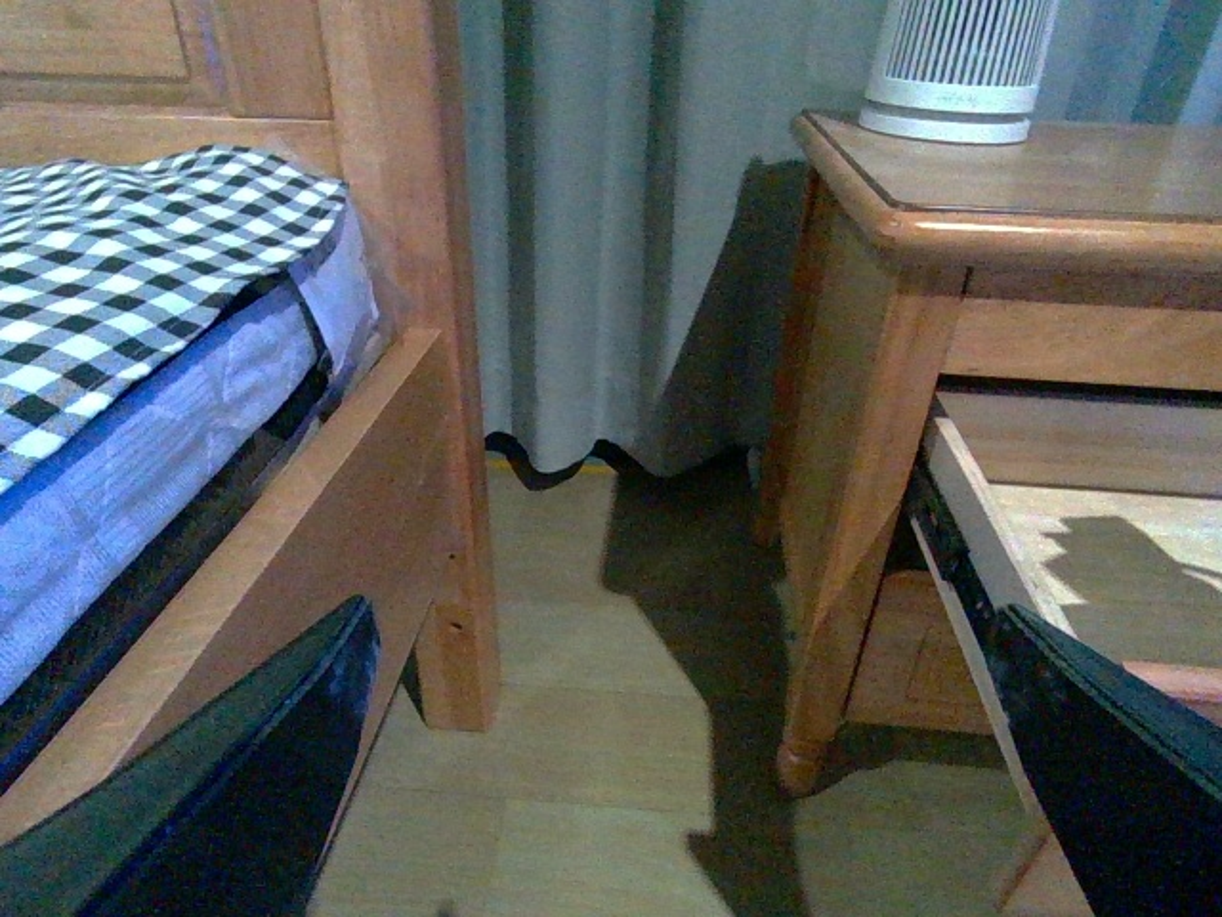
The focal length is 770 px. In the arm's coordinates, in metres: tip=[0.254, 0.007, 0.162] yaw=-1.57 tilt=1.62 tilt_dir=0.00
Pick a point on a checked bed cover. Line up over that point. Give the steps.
Checked bed cover: pixel (151, 249)
Spot straight below the gripper: below the picture
Error right in the picture: about -0.197 m
Error up in the picture: about 0.239 m
Picture right, in the arm's axes = (cos(yaw), sin(yaw)) = (cos(-1.57), sin(-1.57)) = (0.001, -1.000)
Picture up, in the arm's axes = (-sin(yaw), cos(yaw)) = (1.000, 0.001)
Move = error right * picture right + error up * picture up = -0.197 * (0.001, -1.000) + 0.239 * (1.000, 0.001) = (0.239, 0.197) m
Goal = tip + move = (0.254, 0.007) + (0.239, 0.197) = (0.493, 0.204) m
Length of the move = sqrt(0.239^2 + 0.197^2) = 0.310 m
Lined up to begin with (within 0.02 m)? 0.310 >= 0.02, so no
